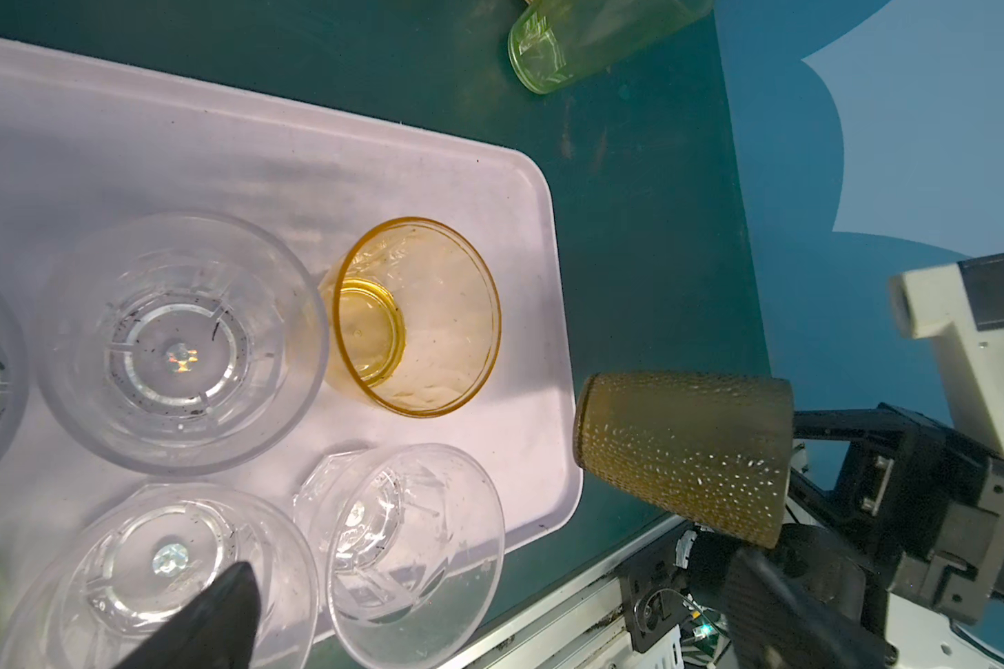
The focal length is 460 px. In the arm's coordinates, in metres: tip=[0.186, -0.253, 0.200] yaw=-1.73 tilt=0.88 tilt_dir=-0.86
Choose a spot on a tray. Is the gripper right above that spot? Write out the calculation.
Tray: at (9, 144)
Spot straight below the gripper: (264, 469)
Offset right in the picture ≈ -0.107 m
Offset up in the picture ≈ 0.132 m
Picture right, in the arm's axes = (cos(yaw), sin(yaw)) = (cos(-1.73), sin(-1.73)) = (-0.159, -0.987)
Picture up, in the arm's axes = (-sin(yaw), cos(yaw)) = (0.987, -0.159)
Move = offset right * picture right + offset up * picture up = -0.107 * (-0.159, -0.987) + 0.132 * (0.987, -0.159) = (0.147, 0.085) m
New position = tip + move = (0.186, -0.253) + (0.147, 0.085) = (0.333, -0.168) m
Length of the move = sqrt(0.147^2 + 0.085^2) = 0.170 m
Lined up (within 0.02 m)? 0.170 >= 0.02, so no
